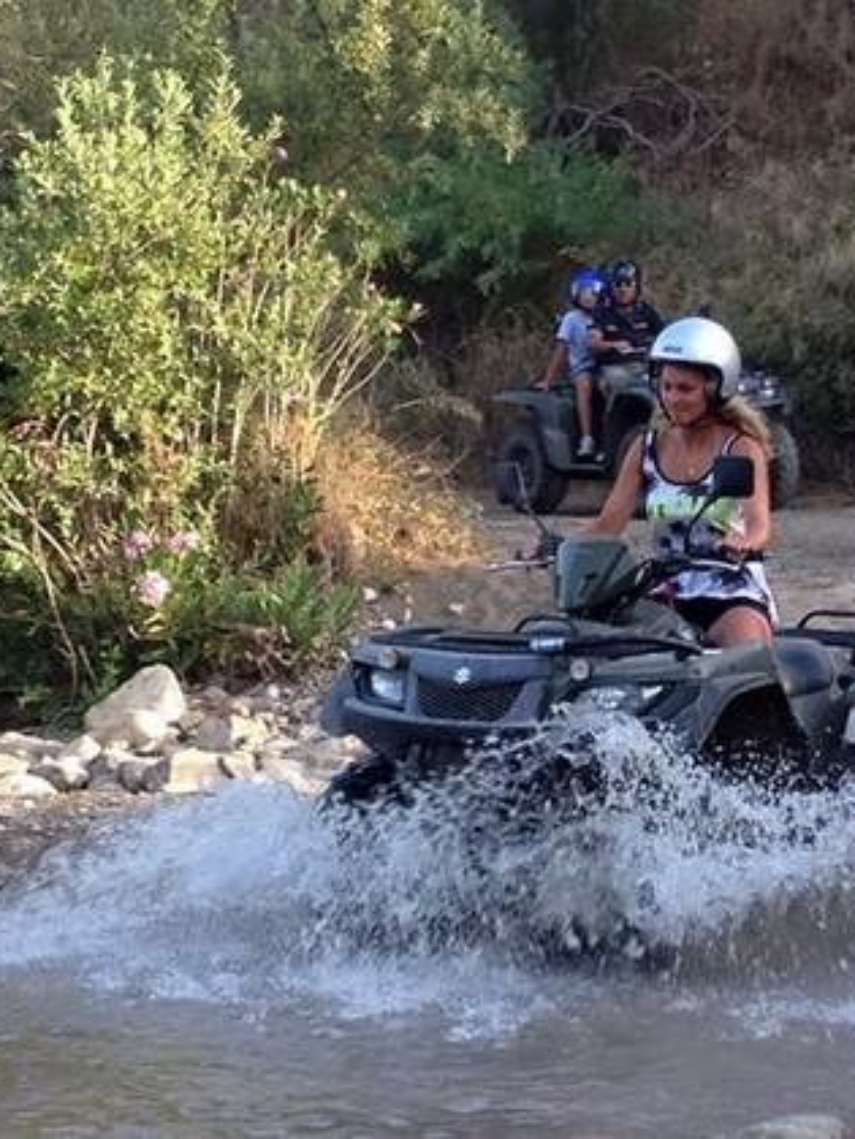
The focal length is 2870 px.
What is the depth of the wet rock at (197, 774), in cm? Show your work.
Endpoints: (163, 773), (226, 773)
True span ≈ 28.7 cm
Apparent span = 226 - 163 = 63 px
Distance from the camera = focal length · true span / apparent span = 2870 · 28.7 / 63 = 1307.4 cm
